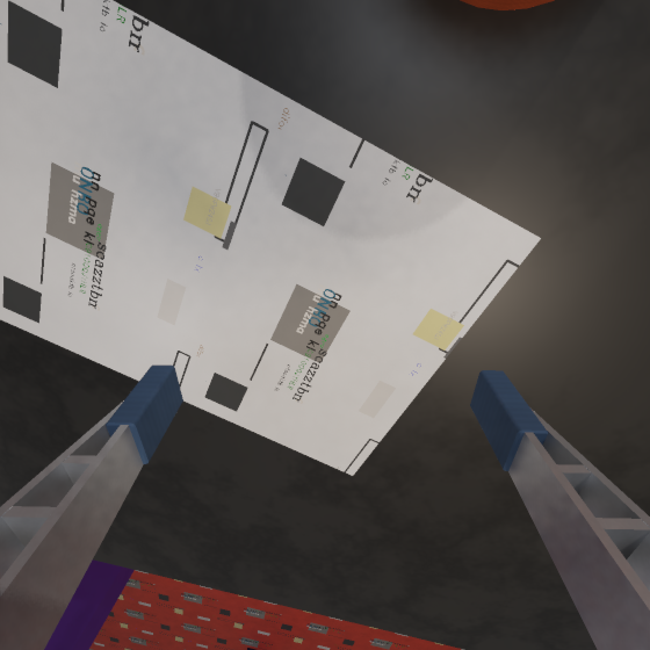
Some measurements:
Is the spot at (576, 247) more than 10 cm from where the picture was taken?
Yes

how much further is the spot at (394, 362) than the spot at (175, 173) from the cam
About 3.6 cm

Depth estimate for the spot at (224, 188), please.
About 18.4 cm

